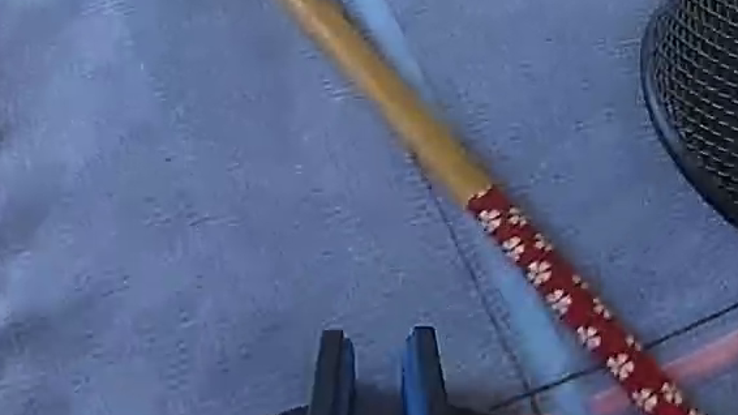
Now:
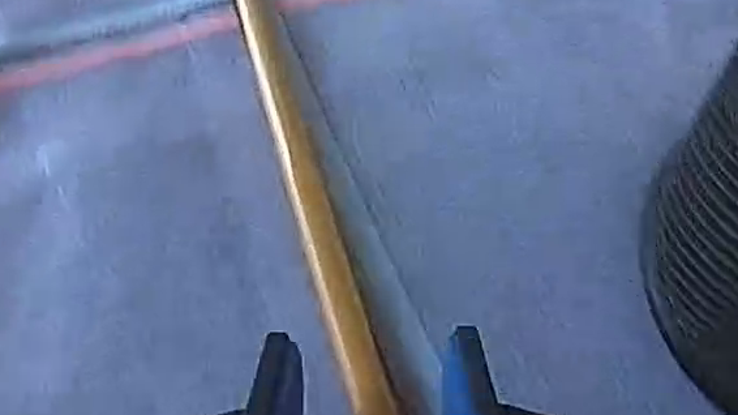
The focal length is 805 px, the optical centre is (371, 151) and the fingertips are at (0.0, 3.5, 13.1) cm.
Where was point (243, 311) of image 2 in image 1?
[281, 99]
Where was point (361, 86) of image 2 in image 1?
out of view
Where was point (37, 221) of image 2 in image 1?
[78, 20]
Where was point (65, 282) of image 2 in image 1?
[104, 72]
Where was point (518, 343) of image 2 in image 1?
[536, 140]
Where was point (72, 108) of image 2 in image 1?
out of view
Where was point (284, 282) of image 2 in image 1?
[322, 75]
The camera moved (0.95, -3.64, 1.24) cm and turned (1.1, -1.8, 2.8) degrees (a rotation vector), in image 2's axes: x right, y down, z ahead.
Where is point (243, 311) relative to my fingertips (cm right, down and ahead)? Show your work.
In image 1: (281, 99)
Lens distortion: small
Without the rotation = (281, 99) rotated by (-1.1, 1.8, -2.8) degrees = (305, 118)
Parallax in y = 118 - 311 = -193 px
Pixels from centre = 118 - 151 = -33 px
Depth = (focal length * move down - pixels from centre * move ahead) / parallax = (805 * (-3.64) - (-33) * 1.24) / (-193) = (-2930.2 - (-40.92)) / (-193) = -2889.28 / (-193) = 15.0 cm
Right of the camera = (x - centre x) * depth / focal length = (243 - 371) * 15.0 / 805 = -2.4 cm
Down from the camera = (y - centre y) * depth / focal length = (311 - 151) * 15.0 / 805 = 3.0 cm
From the fingertips = (right, down, depth) - fingertips = (-2.4, 3.0, 15.0) - (0.0, 3.5, 13.1) = (-2.4, -0.5, 1.9) cm
Between the fingers? no
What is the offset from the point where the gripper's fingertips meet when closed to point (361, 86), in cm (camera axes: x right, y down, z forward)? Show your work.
In image 1: out of view, so can't triangulate
Depth by eye ~ 17.6 cm
Right of the camera = (x - centre x) * depth / focal length = (361 - 371) * 17.6 / 805 = -0.2 cm
Down from the camera = (y - centre y) * depth / focal length = (86 - 151) * 17.6 / 805 = -1.4 cm
From the fingertips = (right, down, depth) - fingertips = (-0.2, -1.4, 17.6) - (0.0, 3.5, 13.1) = (-0.2, -4.9, 4.5) cm
Between the fingers? no
